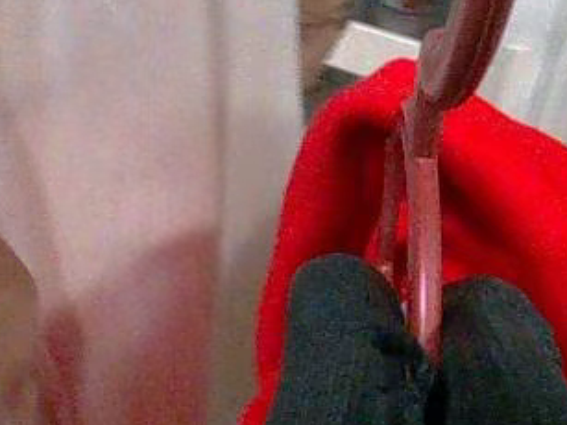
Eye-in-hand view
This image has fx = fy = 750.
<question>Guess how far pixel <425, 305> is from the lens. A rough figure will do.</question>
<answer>8 cm</answer>
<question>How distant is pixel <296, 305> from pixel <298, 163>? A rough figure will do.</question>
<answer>7 cm</answer>
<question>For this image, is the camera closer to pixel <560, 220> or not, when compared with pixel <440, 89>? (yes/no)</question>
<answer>no</answer>
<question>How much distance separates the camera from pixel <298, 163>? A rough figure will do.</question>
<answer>15 cm</answer>
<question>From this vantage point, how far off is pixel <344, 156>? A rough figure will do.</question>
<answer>14 cm</answer>
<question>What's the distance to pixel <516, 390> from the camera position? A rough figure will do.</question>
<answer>7 cm</answer>
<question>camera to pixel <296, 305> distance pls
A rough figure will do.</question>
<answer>8 cm</answer>
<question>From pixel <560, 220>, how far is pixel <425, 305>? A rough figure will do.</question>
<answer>4 cm</answer>
